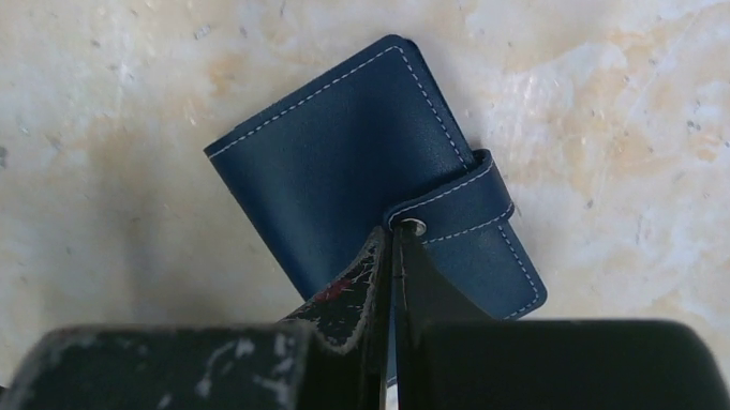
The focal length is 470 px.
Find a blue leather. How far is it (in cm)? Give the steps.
Location: (352, 157)
Edges: (292, 280), (485, 151)
Size in the image = √((485 - 292)² + (280 - 151)²) = 232 px
Real size ≈ 7.9 cm
Distance from the camera = focal length · real size / size in the image = 470 · 7.9 / 232 = 16.0 cm
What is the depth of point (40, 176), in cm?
16.0
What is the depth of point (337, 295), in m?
0.090
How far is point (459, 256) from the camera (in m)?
0.162
